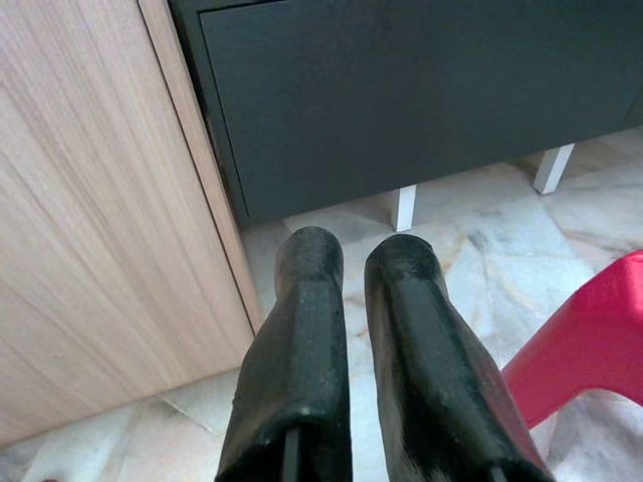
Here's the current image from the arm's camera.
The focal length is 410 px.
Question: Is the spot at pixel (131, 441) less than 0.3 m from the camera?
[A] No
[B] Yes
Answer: A

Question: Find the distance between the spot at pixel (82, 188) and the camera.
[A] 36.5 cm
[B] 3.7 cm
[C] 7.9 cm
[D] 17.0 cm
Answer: A

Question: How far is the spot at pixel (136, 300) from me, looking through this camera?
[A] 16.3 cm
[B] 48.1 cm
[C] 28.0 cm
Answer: B

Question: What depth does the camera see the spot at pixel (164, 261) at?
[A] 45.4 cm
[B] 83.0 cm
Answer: A

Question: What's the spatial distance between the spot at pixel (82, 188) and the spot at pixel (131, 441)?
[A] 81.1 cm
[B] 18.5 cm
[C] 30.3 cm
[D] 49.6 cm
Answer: D

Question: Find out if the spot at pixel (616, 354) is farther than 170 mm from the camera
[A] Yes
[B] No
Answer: A

